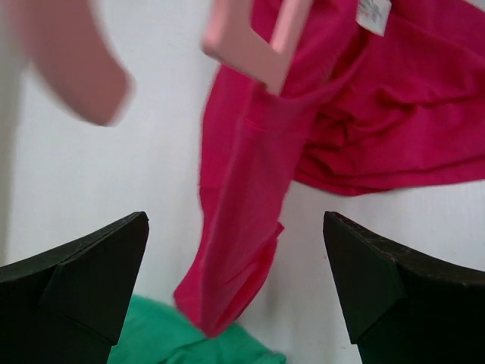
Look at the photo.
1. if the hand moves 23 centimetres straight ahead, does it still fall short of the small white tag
no
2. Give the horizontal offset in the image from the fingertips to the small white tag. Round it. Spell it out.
right by ten centimetres
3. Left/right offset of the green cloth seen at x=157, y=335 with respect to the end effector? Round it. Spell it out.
left by nine centimetres
